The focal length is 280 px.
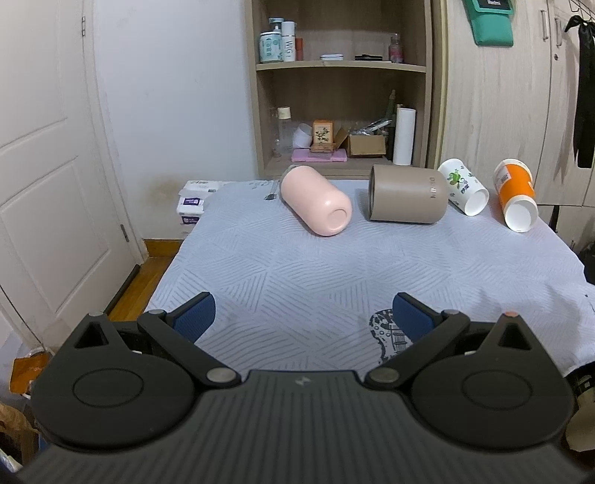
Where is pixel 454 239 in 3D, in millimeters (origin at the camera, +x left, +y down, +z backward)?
(-206, 11, -332)

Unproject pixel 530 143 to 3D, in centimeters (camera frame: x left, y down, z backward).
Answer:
(-69.5, -26.4, -59.1)

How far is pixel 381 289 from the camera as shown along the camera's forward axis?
265 millimetres

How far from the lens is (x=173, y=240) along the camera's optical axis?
1413mm

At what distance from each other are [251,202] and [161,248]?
49.64 inches

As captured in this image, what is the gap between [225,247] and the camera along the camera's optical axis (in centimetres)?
33.1

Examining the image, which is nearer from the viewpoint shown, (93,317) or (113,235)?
(93,317)

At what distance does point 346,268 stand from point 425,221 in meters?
0.144

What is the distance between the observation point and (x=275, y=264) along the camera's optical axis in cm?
30.2

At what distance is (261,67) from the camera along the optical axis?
64.6 cm

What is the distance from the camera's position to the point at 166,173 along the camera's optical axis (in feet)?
3.927

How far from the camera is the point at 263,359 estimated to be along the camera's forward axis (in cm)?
20.0

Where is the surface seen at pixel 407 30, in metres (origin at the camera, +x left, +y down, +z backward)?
(-0.341, -0.645, -0.671)

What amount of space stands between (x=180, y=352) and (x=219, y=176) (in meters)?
1.204

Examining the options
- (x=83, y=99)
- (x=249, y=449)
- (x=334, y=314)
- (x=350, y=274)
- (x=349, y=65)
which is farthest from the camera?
(x=83, y=99)

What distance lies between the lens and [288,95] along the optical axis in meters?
0.923

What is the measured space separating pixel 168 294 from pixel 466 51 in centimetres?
80.5

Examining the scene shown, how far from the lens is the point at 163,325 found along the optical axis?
8.1 centimetres

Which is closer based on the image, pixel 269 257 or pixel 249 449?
pixel 249 449

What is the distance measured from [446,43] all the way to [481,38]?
0.102m

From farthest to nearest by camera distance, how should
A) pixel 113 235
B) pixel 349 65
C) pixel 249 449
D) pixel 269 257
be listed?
1. pixel 113 235
2. pixel 349 65
3. pixel 269 257
4. pixel 249 449

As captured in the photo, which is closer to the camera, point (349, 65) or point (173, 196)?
point (349, 65)

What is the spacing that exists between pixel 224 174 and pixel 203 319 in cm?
114.1
